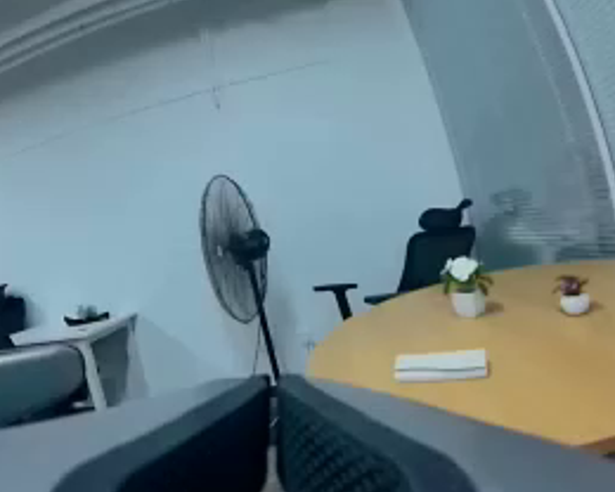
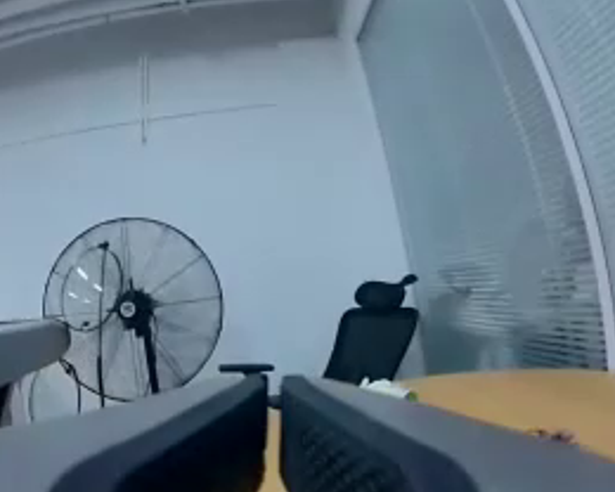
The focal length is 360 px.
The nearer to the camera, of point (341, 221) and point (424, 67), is point (424, 67).
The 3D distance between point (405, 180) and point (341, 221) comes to 0.45 metres.
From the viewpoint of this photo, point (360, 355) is 1.51 metres away.
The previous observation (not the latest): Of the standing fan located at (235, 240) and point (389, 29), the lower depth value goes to the standing fan located at (235, 240).
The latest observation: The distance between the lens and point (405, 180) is 1.70 metres.
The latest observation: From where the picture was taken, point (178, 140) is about 2.00 metres away.
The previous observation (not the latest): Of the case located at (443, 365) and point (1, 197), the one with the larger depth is point (1, 197).
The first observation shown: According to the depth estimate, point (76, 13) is 1.76 metres from the camera.
